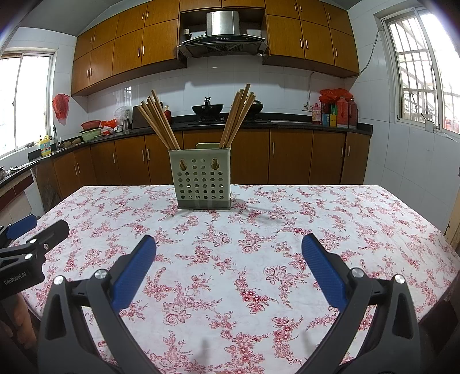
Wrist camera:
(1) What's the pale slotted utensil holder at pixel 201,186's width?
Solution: About 12.6 cm.
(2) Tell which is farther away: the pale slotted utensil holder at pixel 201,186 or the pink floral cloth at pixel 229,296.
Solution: The pale slotted utensil holder.
